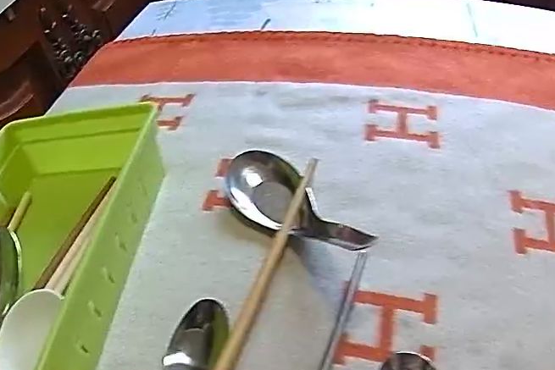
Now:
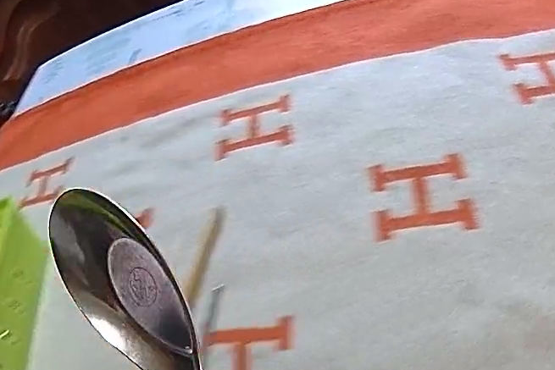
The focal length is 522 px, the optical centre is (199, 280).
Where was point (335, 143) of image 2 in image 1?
[479, 161]
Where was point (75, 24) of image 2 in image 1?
out of view
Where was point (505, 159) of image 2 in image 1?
out of view
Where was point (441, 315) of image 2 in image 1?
out of view
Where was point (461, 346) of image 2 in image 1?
out of view
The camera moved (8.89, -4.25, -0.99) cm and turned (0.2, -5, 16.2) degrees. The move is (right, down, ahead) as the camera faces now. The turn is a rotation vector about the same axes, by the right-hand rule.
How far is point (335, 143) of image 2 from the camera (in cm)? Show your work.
Match in image 1: (479, 161)
Lens distortion: too large to triangulate
Depth ≈ 26.4 cm
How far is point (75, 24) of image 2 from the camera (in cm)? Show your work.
Match in image 1: out of view, so can't triangulate
Depth ≈ 82.0 cm
